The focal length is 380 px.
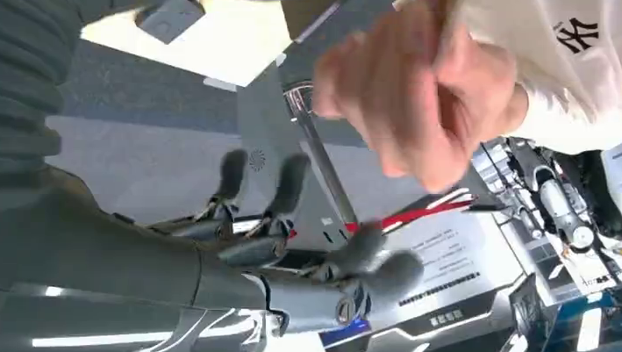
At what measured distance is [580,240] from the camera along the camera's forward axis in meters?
1.69

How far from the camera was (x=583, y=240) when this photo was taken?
1691 mm

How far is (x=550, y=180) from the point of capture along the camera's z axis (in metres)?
1.73

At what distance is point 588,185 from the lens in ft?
5.67

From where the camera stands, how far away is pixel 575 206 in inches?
67.75
